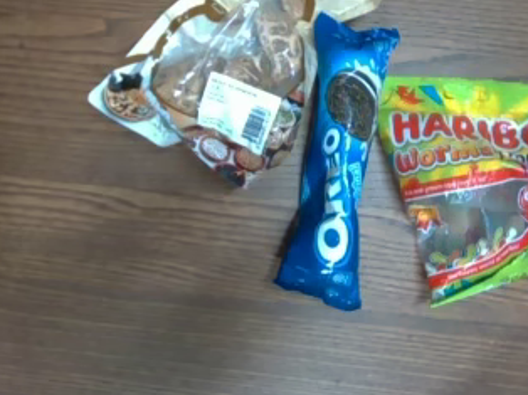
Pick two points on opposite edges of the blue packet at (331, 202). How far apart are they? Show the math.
Physical size ≈ 18.1 cm
Edge pixels: (317, 297), (357, 33)
Apparent size = √((357 − 317)² + (297 − 33)²) = 267 px
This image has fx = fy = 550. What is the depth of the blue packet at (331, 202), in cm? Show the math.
Depth = focal length × physical size ÷ apparent size = 550 × 18.1 ÷ 267 = 37.3 cm
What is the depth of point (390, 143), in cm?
38.8
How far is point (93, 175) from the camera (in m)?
0.40
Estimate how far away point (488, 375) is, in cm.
38.8
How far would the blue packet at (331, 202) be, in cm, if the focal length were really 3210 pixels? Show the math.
Depth = focal length × physical size ÷ apparent size = 3210 × 18.1 ÷ 267 = 217.6 cm
